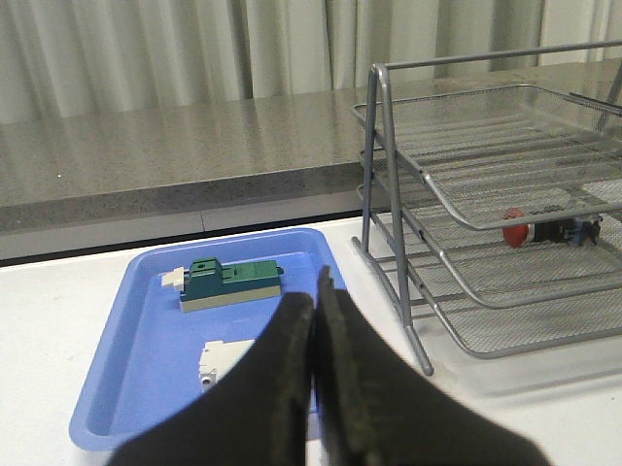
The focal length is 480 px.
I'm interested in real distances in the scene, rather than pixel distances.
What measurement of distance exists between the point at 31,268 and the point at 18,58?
69.8 centimetres

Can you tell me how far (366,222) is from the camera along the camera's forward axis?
2.004 feet

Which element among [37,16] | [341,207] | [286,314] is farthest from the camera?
[37,16]

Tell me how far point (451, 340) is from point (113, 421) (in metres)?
0.327

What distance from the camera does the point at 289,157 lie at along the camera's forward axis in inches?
30.23

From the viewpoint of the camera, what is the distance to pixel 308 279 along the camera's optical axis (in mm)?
604

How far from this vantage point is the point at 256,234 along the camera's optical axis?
66.9 centimetres

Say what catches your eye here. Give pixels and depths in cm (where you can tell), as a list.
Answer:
- tray [146,388]: 45.4 cm
- rack [486,209]

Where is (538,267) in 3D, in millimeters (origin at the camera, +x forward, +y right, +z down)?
(561, 266, 66)

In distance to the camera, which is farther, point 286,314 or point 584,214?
point 584,214

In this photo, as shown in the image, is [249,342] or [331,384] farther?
[249,342]

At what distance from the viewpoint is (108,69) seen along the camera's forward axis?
1.143 metres

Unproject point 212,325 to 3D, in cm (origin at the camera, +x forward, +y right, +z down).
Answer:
(53.3, -11.1, 12.8)

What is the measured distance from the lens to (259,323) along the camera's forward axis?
0.529 m

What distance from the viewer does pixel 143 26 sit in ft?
3.755

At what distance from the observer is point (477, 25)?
1249 millimetres

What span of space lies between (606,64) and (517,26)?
0.239 m

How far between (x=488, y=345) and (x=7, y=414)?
45.7 cm
